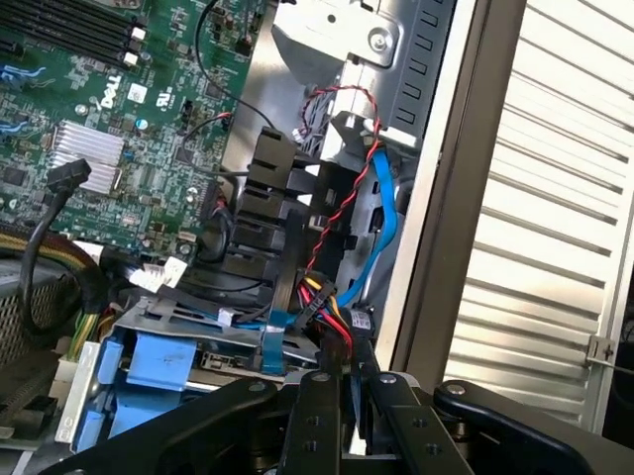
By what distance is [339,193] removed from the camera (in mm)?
262

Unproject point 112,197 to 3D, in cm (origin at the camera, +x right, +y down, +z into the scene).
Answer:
(-15.8, -3.4, 30.0)

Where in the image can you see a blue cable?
(388,215)

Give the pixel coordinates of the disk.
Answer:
(158, 359)

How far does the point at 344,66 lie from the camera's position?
267 millimetres

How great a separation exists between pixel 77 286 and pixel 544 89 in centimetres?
50.5

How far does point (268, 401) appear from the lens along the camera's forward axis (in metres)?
0.10

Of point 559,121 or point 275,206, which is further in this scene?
point 559,121

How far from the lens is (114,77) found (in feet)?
0.99

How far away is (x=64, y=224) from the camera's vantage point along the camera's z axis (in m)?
0.29

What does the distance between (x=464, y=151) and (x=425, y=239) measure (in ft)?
0.17

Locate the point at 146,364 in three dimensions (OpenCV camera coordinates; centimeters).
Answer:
(-7.9, 5.7, 17.9)

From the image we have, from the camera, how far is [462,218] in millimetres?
208

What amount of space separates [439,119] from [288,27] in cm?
12.2

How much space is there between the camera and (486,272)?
42.5 cm

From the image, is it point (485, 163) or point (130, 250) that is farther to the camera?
point (130, 250)

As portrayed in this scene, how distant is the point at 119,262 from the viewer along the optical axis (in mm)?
254

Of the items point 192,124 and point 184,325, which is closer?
point 184,325

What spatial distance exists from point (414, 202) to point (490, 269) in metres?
0.27
